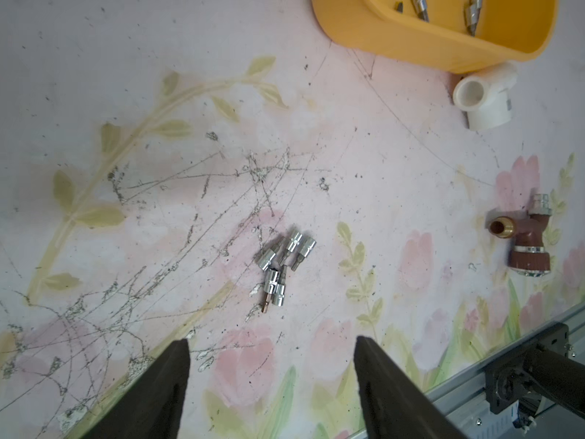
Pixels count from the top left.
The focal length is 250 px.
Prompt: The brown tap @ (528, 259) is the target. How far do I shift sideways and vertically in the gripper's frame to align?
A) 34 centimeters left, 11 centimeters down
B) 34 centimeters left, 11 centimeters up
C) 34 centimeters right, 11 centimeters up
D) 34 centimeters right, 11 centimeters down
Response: D) 34 centimeters right, 11 centimeters down

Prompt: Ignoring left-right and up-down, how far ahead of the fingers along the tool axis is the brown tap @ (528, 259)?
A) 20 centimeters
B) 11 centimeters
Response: A) 20 centimeters

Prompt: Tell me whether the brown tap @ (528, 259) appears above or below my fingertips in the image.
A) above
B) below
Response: A) above

